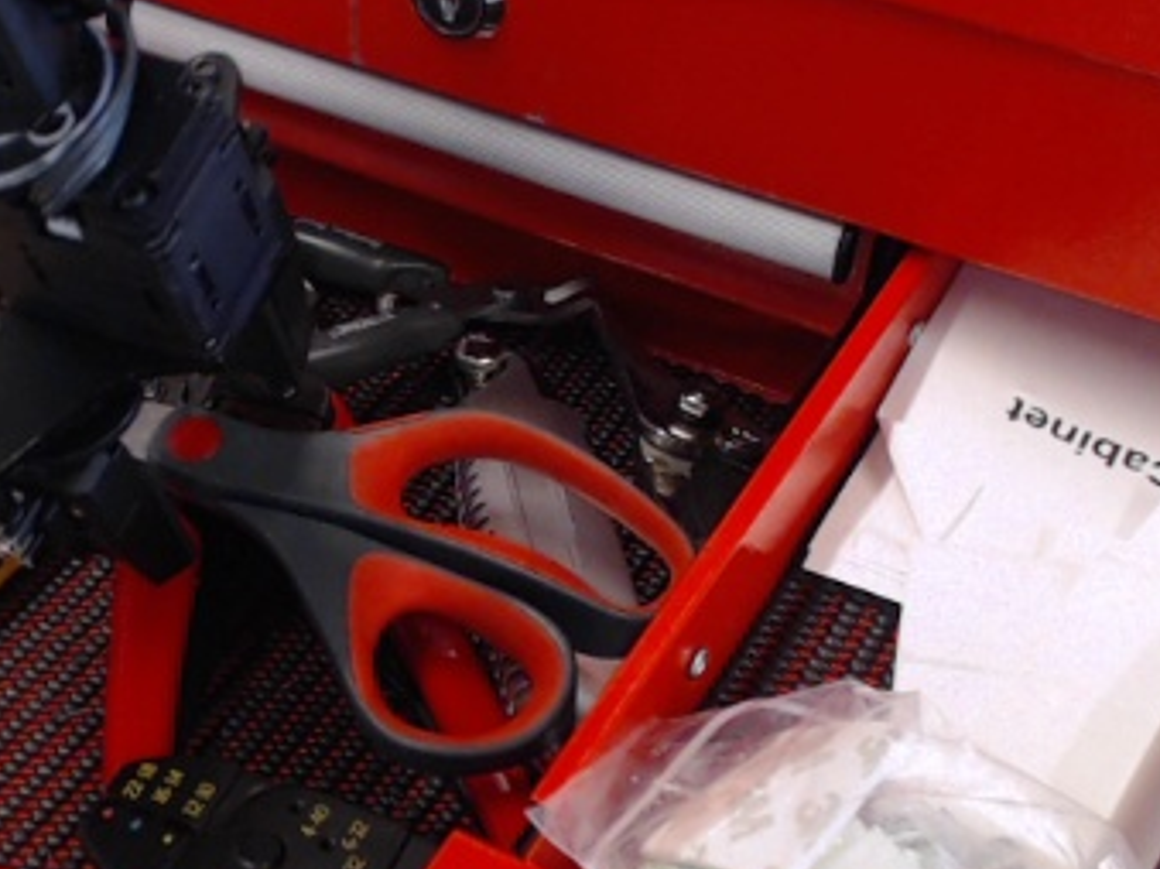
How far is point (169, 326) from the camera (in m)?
0.35
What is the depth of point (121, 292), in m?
0.35
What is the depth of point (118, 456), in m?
0.37
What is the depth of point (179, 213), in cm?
32.9
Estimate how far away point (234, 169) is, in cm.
34.1
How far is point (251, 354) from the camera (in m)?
0.44
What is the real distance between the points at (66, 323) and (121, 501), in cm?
3.3
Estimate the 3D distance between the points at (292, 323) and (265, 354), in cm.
1.6
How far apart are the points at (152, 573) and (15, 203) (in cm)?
8.6
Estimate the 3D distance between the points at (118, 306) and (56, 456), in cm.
3.2
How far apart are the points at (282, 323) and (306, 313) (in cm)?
0.8
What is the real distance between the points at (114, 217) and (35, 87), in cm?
2.3
